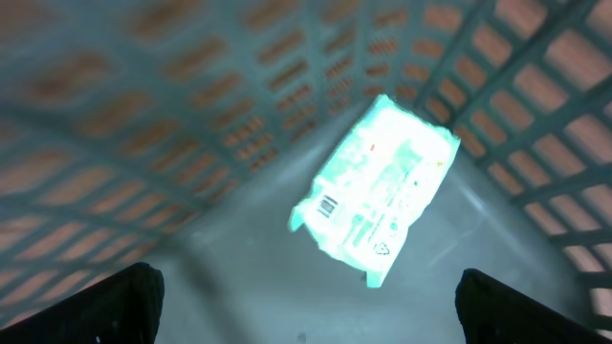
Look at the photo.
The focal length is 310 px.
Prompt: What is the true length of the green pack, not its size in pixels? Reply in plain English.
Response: Approximately 121 mm.

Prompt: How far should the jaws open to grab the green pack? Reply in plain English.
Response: 77 mm, roughly.

